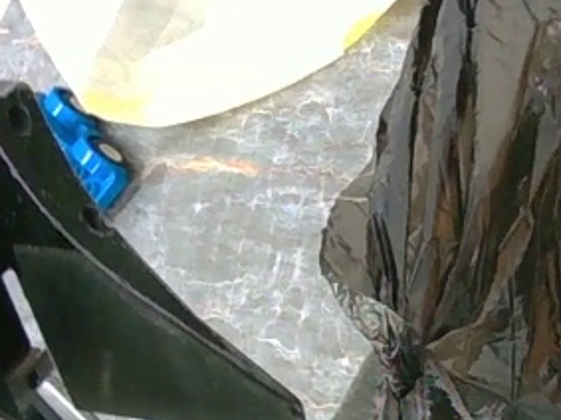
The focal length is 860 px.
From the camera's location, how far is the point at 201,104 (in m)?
0.497

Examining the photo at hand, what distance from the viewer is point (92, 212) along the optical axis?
0.243 meters

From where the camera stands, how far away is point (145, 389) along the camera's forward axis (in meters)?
0.251

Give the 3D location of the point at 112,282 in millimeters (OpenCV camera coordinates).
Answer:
(-43, 19, 233)

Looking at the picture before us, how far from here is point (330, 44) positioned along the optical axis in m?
0.461

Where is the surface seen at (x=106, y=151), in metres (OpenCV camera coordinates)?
(-0.101, -0.034, 0.535)

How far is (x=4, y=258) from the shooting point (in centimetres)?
24.4

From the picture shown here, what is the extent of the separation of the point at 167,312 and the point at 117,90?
0.950ft

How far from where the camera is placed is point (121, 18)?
51.1 centimetres

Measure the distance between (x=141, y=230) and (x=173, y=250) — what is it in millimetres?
31

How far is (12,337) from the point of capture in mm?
259

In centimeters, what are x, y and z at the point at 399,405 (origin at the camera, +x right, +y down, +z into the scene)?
(1.6, 2.6, 11.2)

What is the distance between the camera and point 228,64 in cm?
49.6

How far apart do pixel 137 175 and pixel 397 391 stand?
42.5cm

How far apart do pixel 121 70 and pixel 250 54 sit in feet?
0.245

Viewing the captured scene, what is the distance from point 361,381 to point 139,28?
0.426 m

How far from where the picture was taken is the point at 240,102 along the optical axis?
0.487 metres
